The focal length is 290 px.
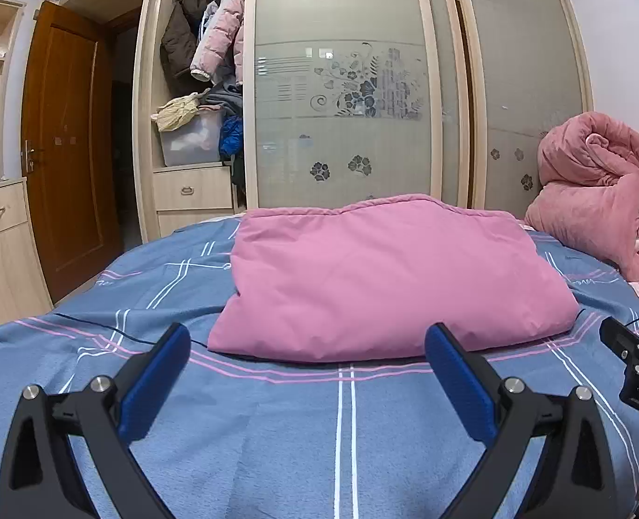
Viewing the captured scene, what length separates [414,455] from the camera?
0.619ft

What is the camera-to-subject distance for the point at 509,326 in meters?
0.305

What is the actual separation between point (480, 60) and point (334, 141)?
792 millimetres

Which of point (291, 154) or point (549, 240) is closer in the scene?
point (549, 240)

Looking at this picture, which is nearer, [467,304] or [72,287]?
[467,304]

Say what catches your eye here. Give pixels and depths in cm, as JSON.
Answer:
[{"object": "blue striped bedsheet", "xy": [260, 436], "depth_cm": 21.0}, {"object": "wardrobe", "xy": [343, 109], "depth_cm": 103.3}]

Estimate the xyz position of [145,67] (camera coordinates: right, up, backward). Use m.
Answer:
(-0.857, 0.938, -0.984)

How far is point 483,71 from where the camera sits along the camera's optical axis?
904 millimetres

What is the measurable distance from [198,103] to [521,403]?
4.680 feet

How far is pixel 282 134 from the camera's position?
1.081 m

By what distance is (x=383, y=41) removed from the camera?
909 millimetres

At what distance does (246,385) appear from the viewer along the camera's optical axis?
0.891 ft

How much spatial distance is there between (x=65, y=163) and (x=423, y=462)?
2.204 metres

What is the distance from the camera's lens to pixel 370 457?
7.54 inches

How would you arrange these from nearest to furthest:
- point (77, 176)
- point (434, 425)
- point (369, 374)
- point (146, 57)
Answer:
point (434, 425), point (369, 374), point (146, 57), point (77, 176)

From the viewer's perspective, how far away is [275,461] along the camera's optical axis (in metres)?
0.185

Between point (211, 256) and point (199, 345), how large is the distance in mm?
309

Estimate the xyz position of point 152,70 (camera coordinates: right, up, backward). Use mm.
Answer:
(-834, 938, -1022)
